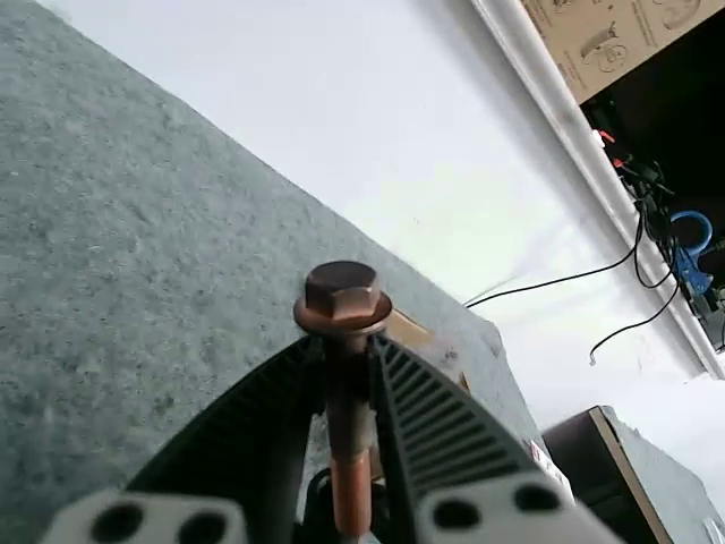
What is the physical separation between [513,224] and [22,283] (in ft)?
2.007

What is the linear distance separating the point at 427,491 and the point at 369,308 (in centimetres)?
4.5

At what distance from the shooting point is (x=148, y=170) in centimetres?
36.8

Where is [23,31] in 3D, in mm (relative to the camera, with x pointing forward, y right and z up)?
(353, -236, 167)

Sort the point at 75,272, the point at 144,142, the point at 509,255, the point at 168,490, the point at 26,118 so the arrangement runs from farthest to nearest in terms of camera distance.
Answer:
the point at 509,255
the point at 144,142
the point at 26,118
the point at 75,272
the point at 168,490

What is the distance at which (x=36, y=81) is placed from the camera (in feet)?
1.094

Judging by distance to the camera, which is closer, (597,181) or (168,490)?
(168,490)

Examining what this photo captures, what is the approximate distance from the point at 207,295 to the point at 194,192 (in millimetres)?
102

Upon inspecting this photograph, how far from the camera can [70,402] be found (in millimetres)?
223

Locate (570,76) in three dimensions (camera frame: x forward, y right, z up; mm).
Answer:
(549, 222, 209)

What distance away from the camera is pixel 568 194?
70.3 centimetres

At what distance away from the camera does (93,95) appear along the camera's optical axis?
37.1cm

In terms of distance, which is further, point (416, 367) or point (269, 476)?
point (416, 367)

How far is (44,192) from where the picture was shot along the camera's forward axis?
28.3 centimetres

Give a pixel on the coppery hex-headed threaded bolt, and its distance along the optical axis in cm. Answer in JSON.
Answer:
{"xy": [344, 329], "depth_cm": 11.5}

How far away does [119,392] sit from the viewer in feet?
0.799

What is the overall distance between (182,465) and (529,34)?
51.6 centimetres

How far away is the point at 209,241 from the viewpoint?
37.1cm
